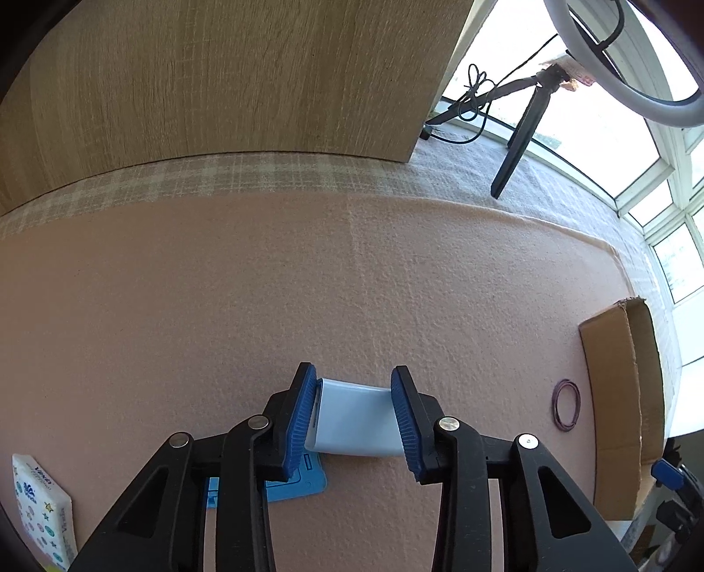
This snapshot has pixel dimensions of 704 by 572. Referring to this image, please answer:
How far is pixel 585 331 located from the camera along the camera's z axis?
209 mm

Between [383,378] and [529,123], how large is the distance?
30.4 cm

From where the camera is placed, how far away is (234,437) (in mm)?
68

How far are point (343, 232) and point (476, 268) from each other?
0.110 metres

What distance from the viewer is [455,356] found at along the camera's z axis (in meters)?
0.164

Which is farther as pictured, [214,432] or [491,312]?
[491,312]

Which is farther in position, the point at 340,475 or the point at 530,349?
the point at 530,349

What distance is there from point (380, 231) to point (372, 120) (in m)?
0.100

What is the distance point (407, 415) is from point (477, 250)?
0.171 meters

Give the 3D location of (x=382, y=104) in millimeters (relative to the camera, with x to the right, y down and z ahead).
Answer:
(23, -159, 177)

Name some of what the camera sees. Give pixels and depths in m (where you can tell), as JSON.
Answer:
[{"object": "wooden panel", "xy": [229, 79]}, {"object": "box", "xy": [616, 396]}, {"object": "white plug adapter", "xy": [354, 418], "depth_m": 0.110}, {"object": "small blue card", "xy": [291, 482]}, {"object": "rubber bands", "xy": [566, 405]}, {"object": "tissue pack", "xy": [42, 515]}]

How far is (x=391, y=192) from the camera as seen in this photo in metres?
0.211

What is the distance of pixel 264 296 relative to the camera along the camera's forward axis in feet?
0.484

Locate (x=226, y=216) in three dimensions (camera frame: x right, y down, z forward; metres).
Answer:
(-0.085, -0.056, 0.161)

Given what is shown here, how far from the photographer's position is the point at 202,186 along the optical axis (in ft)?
0.545

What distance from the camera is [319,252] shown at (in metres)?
0.168

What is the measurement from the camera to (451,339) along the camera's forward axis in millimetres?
168
